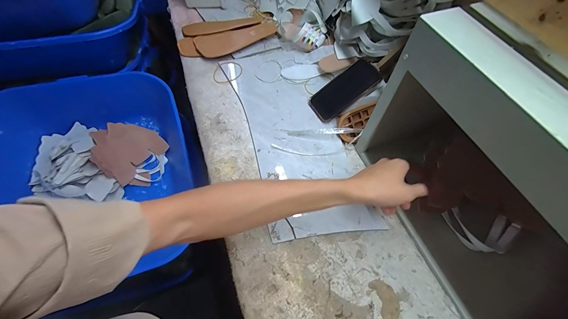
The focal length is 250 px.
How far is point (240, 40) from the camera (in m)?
0.659
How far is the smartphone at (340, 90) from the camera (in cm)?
53.9
